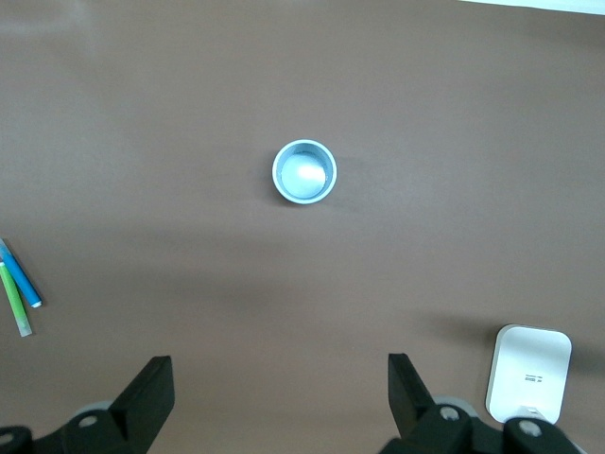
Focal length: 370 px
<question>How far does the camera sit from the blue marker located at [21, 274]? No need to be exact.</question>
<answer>61 centimeters.</answer>
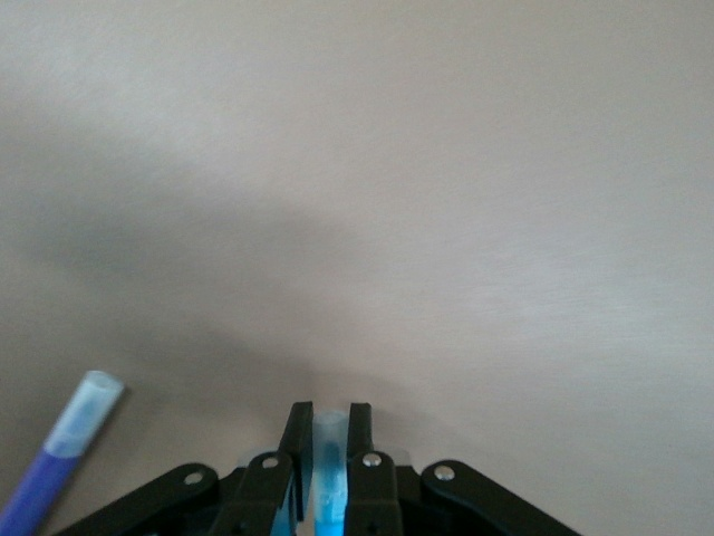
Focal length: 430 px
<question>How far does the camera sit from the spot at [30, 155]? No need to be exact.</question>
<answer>19 centimeters.</answer>
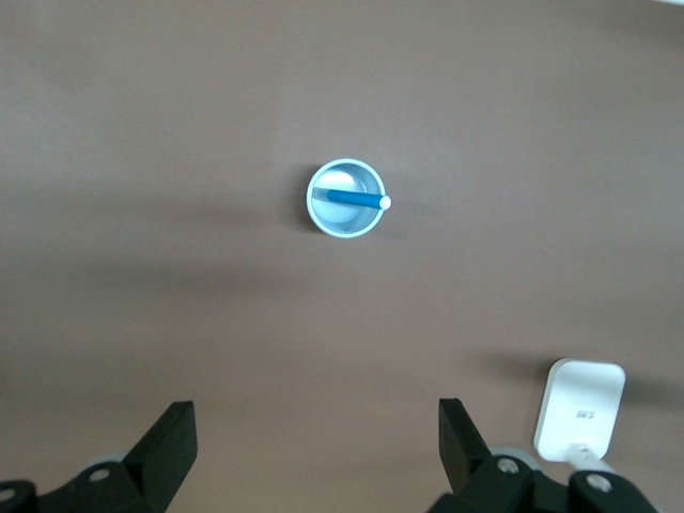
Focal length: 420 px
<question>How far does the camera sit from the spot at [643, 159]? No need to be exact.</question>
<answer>59 centimeters.</answer>
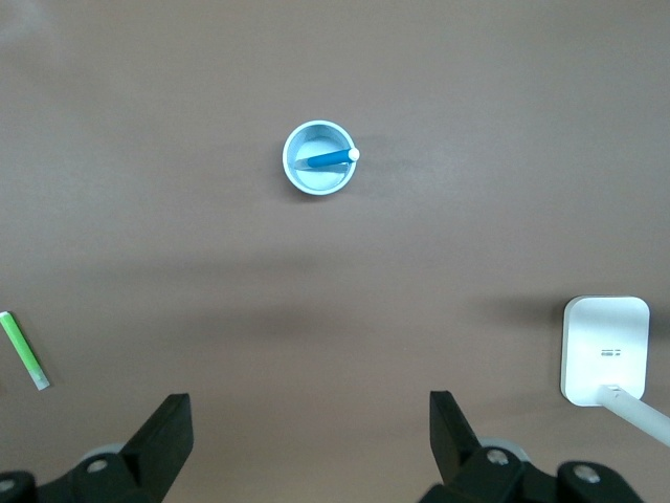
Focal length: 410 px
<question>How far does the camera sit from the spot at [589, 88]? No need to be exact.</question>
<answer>57 centimeters.</answer>
